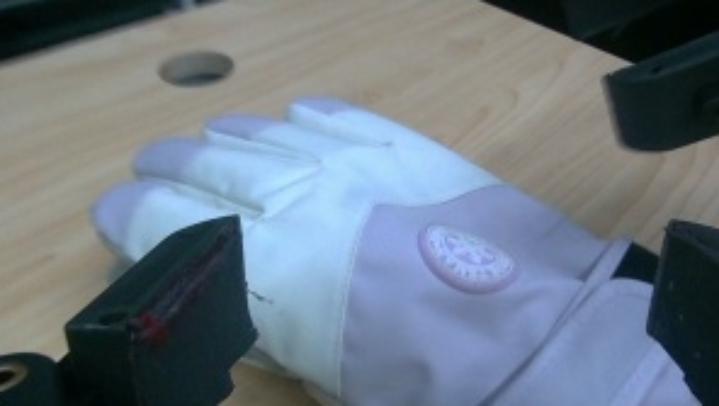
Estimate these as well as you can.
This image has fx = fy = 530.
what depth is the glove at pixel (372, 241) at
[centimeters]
approximately 15.4 cm
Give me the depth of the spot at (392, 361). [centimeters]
approximately 14.0 cm
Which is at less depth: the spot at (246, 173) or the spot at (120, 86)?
the spot at (246, 173)
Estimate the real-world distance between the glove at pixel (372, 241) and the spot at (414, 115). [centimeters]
approximately 19.8 cm
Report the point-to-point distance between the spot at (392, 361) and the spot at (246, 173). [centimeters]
approximately 8.3 cm
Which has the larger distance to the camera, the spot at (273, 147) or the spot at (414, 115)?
the spot at (414, 115)
